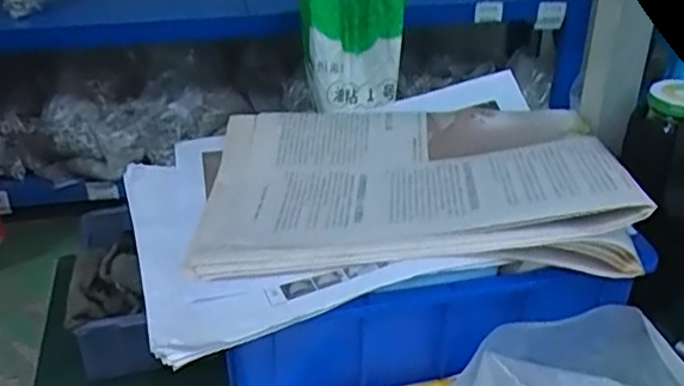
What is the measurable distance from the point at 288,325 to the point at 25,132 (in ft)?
7.728

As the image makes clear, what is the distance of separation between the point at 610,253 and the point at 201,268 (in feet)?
0.802

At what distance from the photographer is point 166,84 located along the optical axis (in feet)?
6.285

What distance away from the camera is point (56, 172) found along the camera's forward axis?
2.306 meters

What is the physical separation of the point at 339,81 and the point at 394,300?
1.177 meters

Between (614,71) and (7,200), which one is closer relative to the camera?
(614,71)

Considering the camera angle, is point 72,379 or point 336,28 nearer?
point 72,379

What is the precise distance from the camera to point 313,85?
1.515 metres

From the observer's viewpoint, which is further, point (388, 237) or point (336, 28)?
point (336, 28)

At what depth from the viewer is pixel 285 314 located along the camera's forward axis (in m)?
0.380

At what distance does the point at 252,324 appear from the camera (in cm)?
37.7

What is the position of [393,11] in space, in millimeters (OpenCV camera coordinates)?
(110, -388, 1474)

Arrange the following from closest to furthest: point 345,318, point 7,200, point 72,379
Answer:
point 345,318, point 72,379, point 7,200

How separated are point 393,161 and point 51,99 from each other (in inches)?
77.88

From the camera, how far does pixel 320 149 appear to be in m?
0.515

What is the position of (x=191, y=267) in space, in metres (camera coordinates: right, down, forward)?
(-0.092, 0.045, 0.421)

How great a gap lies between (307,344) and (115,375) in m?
0.147

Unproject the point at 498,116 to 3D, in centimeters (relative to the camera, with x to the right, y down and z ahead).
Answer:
(12.5, -6.1, 54.9)

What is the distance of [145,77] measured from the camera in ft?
6.194

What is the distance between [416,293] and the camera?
1.358 ft

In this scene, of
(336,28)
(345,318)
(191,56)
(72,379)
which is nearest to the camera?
(345,318)

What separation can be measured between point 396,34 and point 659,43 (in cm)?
104.5

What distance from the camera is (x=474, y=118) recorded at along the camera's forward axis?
1.790ft
